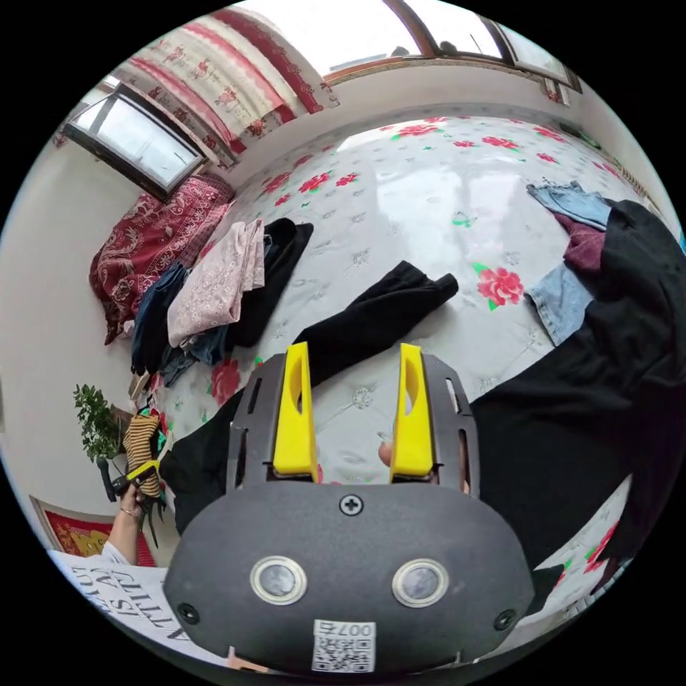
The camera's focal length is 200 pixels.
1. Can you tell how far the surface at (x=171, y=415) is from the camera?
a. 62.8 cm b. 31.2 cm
a. 62.8 cm
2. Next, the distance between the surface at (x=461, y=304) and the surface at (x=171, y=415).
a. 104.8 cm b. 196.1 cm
a. 104.8 cm
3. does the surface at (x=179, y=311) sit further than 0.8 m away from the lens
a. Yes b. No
b. No
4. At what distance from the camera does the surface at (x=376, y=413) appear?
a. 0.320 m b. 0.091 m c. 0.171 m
a. 0.320 m
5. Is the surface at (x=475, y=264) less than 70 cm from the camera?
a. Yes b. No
a. Yes
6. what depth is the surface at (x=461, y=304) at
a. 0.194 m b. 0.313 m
b. 0.313 m
